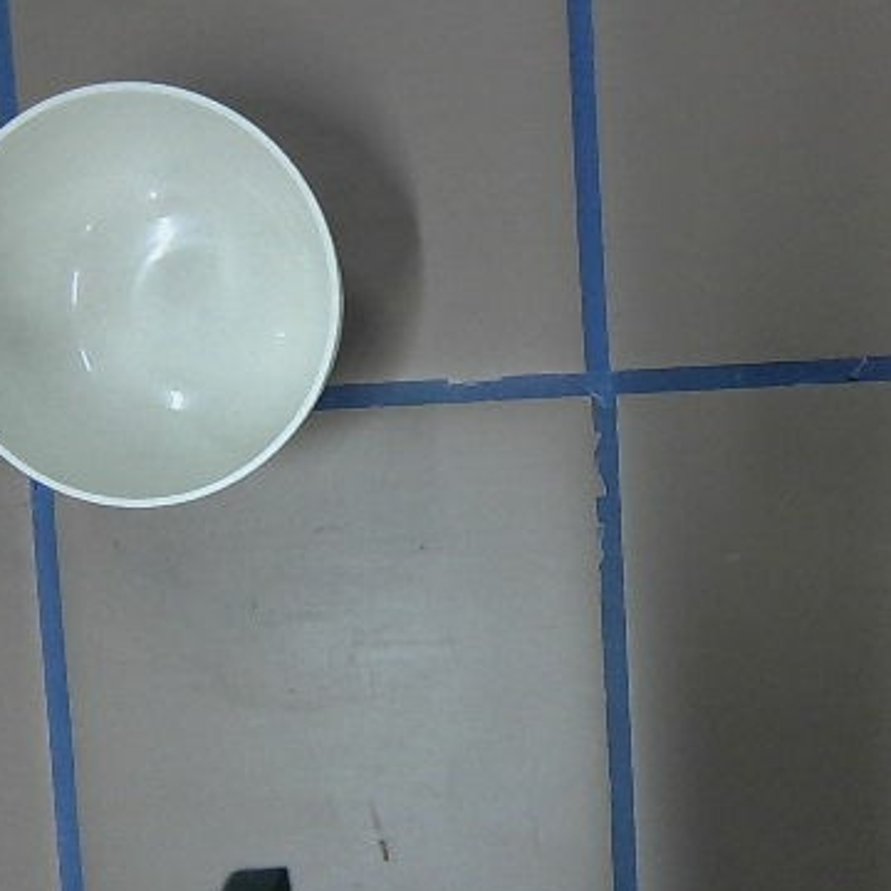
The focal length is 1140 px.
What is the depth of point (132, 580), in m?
0.49
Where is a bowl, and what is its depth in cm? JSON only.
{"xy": [137, 298], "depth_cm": 47.2}
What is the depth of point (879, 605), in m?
0.47
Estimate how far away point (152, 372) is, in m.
0.47
